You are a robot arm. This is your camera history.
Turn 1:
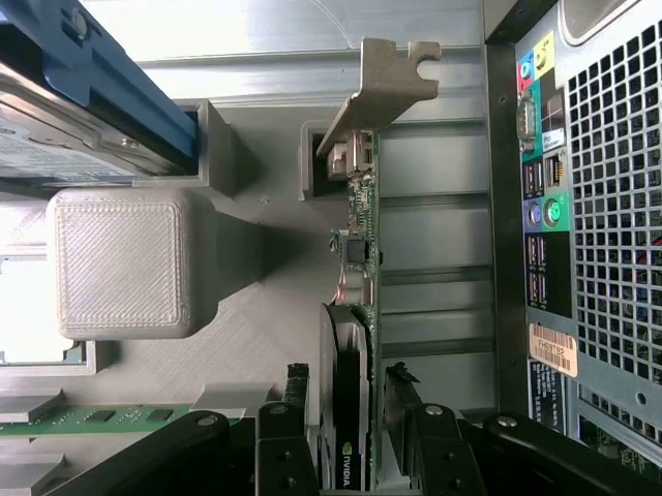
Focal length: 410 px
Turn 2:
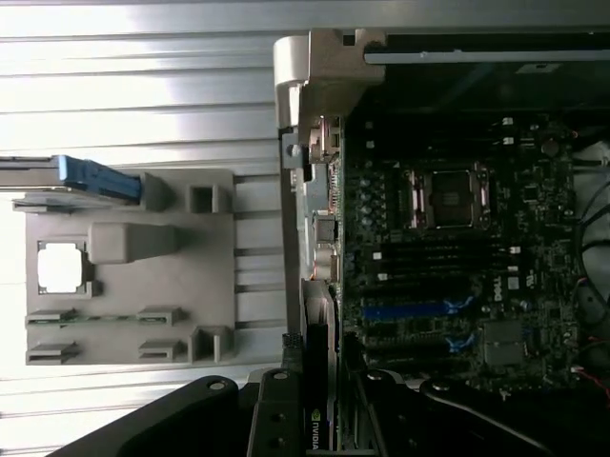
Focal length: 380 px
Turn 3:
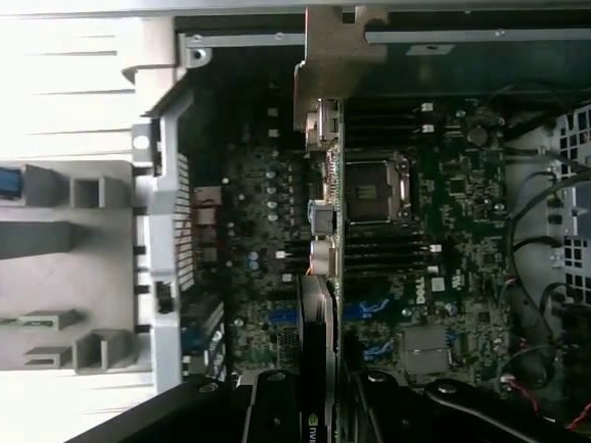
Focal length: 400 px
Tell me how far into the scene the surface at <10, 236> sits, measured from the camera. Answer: 31.0 cm
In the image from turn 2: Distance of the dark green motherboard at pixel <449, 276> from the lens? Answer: 40.1 cm
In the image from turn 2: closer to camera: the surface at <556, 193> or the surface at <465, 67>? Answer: The surface at <465, 67>
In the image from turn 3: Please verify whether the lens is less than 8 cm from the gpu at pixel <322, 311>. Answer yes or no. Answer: No
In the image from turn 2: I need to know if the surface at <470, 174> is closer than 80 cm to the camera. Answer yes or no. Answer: Yes
